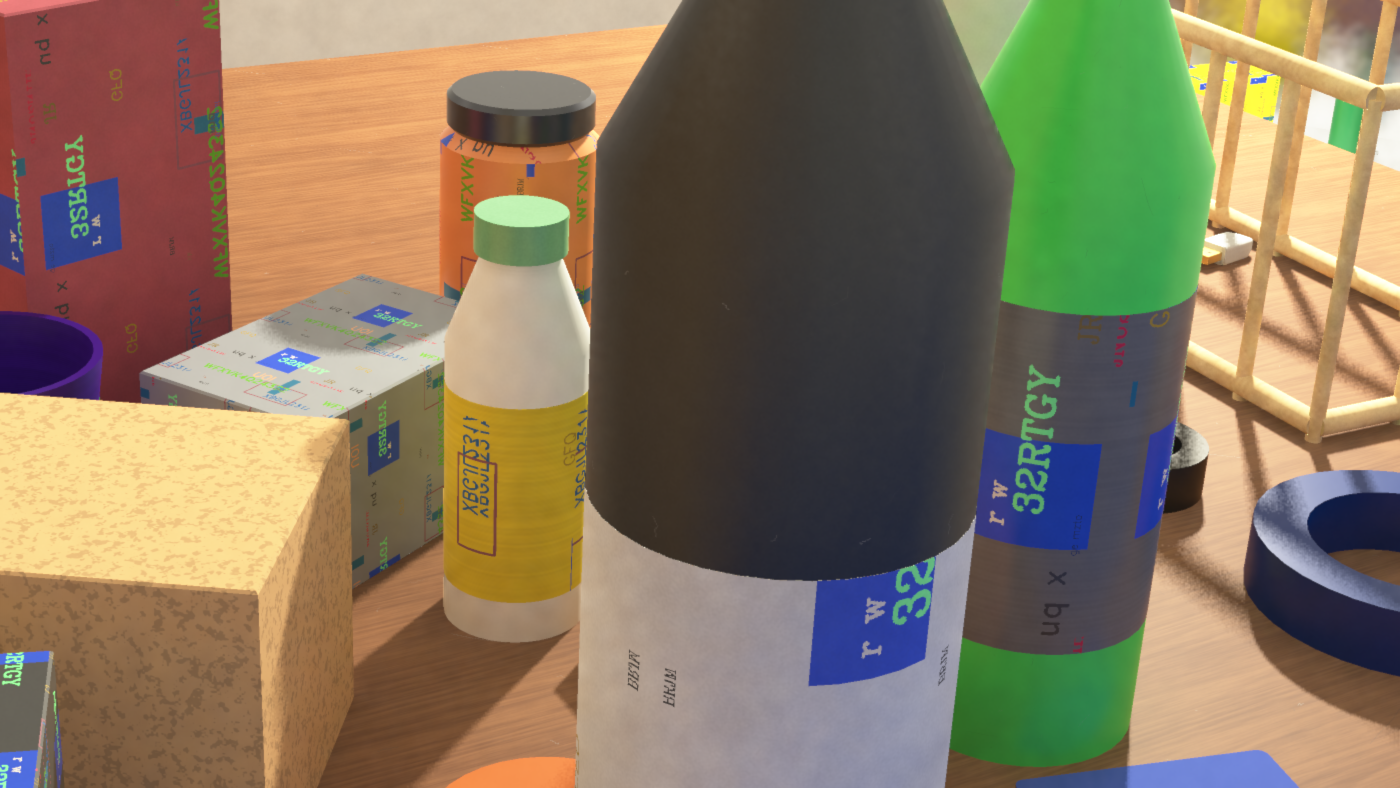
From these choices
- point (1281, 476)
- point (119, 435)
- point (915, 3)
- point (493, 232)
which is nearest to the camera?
point (915, 3)

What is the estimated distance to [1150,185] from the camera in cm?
59.3

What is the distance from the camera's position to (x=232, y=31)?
3783mm

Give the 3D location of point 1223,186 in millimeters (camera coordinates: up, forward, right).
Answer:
(109, 1132, 274)

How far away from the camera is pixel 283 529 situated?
576 millimetres

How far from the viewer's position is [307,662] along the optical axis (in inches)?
24.00

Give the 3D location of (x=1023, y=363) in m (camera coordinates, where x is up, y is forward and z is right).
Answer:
(0.009, 0.615, 0.092)

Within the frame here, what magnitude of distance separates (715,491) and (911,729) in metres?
0.08

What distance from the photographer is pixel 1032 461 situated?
62.5 cm

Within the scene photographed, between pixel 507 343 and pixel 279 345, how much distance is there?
0.394 feet

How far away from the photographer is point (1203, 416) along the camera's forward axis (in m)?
0.92

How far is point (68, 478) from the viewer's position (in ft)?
1.96

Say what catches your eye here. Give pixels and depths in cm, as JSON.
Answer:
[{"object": "bottle", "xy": [516, 429], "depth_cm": 68.6}]

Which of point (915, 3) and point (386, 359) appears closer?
point (915, 3)

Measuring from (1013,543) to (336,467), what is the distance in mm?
199

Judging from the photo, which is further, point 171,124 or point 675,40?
point 171,124

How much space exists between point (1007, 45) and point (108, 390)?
35.4 centimetres

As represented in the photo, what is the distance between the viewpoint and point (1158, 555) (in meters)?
0.80
